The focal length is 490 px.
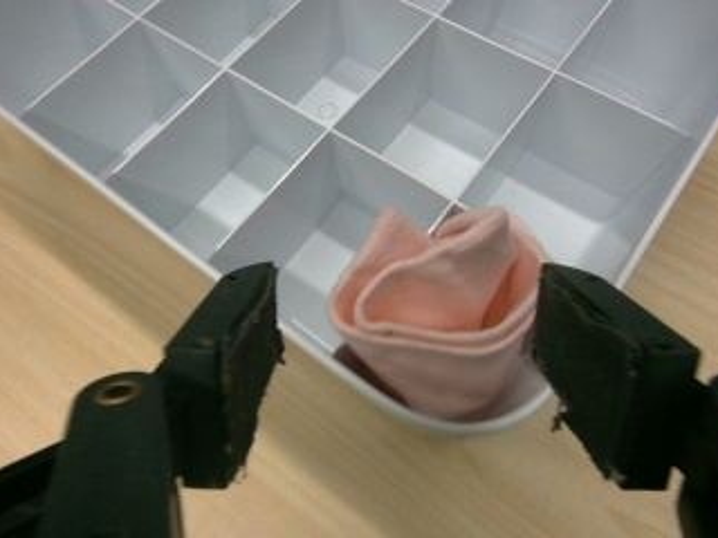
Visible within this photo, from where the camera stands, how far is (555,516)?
191 millimetres

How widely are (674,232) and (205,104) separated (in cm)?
23.3

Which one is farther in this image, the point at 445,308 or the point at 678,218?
the point at 678,218

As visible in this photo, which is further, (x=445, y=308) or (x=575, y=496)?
(x=575, y=496)

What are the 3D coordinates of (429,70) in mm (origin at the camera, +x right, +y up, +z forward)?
(36, 102, 249)

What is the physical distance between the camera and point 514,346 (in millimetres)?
139

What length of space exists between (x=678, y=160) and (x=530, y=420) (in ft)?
0.383

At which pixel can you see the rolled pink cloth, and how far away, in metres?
[440,308], 0.145 metres

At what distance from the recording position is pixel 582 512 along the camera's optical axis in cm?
19.1

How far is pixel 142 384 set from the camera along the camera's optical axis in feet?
0.217

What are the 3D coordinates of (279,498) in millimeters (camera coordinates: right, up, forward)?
(-33, -95, 201)

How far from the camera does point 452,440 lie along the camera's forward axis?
8.07 inches

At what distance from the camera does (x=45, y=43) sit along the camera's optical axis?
26.4 cm

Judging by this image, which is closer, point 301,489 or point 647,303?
point 301,489

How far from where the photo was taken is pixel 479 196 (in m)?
0.217

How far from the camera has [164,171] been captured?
0.737ft

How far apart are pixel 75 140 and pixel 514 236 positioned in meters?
0.217

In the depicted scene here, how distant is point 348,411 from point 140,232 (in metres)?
0.145
